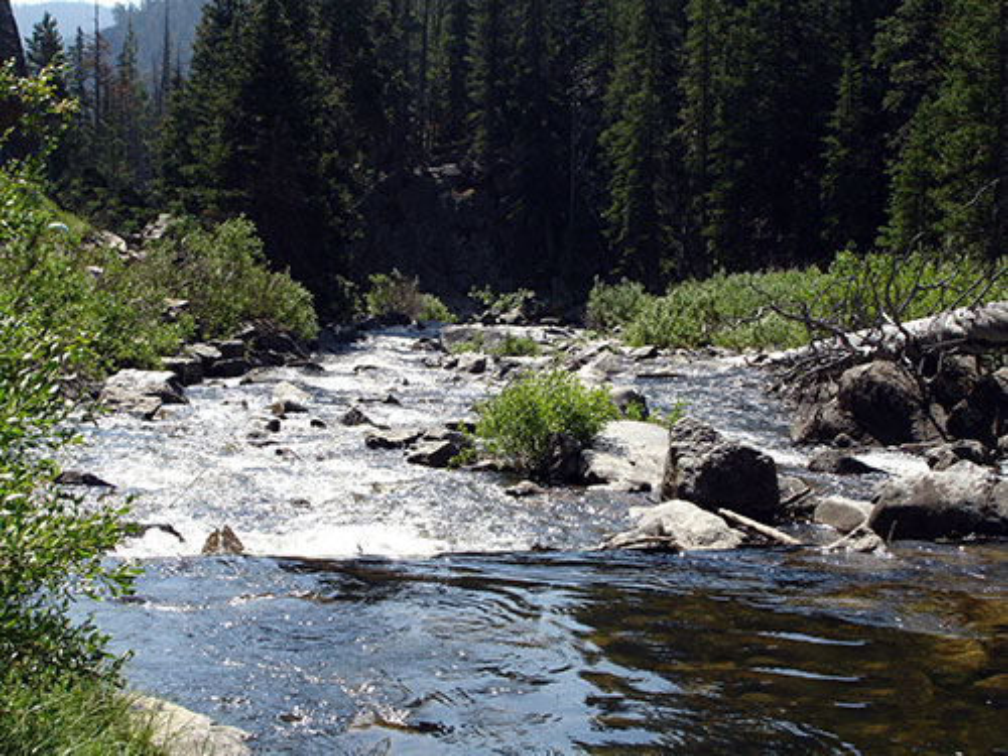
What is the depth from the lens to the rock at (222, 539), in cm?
691.8
